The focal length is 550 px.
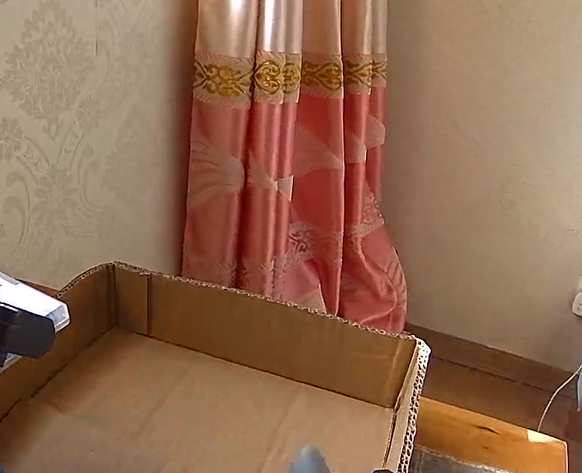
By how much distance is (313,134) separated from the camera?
998 millimetres

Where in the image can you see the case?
(5, 293)

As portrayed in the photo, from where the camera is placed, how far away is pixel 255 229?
0.922 metres

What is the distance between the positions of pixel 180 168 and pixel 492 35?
0.826 meters

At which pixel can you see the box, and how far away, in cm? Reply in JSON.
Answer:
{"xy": [206, 413], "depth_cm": 37.0}

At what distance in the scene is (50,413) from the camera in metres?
0.338

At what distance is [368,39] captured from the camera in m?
1.040

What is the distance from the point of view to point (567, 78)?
3.910 feet

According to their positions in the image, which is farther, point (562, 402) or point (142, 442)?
point (562, 402)

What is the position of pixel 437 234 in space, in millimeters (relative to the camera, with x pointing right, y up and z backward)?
(377, 15, -1403)

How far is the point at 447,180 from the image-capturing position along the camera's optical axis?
1357 mm

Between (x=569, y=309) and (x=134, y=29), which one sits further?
(x=569, y=309)

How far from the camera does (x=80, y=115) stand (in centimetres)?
63.5

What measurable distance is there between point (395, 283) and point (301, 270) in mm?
287

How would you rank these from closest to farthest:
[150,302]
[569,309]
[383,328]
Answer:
[150,302]
[383,328]
[569,309]

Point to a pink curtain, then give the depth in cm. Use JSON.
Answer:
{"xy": [281, 129], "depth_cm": 86.8}

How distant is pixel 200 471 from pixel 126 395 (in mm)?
91

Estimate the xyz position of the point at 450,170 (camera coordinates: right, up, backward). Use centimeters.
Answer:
(39.9, 17.4, -134.4)

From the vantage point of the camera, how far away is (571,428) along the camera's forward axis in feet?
3.989

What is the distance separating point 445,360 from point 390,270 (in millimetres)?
389
